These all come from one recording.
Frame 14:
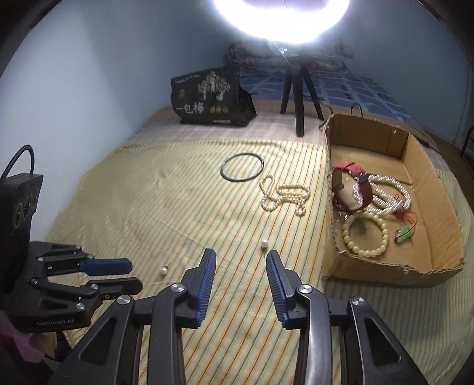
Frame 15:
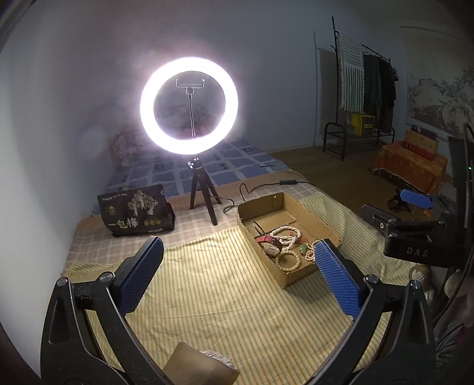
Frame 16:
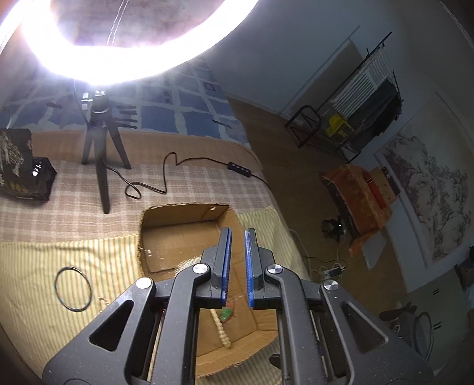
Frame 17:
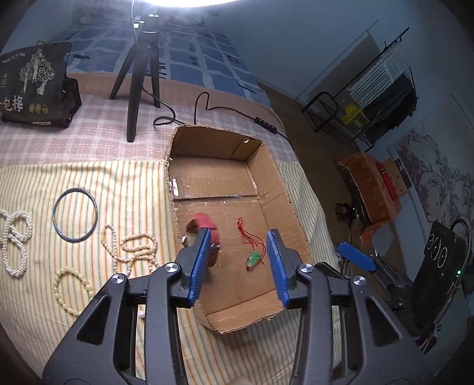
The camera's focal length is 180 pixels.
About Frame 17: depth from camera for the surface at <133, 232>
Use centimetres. 19.8 centimeters.
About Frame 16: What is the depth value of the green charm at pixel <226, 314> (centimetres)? 25.7 centimeters.
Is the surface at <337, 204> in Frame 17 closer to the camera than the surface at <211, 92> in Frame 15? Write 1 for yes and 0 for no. 0
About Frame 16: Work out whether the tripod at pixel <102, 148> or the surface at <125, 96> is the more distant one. The surface at <125, 96>.
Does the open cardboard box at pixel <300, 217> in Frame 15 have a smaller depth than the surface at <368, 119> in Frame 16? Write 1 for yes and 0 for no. 1
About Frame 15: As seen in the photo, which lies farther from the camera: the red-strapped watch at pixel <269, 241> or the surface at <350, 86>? The surface at <350, 86>.
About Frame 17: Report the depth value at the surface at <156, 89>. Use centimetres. 28.7 centimeters.
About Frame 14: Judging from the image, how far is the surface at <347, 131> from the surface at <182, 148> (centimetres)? 33.3 centimeters.
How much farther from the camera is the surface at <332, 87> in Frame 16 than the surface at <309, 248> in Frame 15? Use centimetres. 138.7 centimeters.
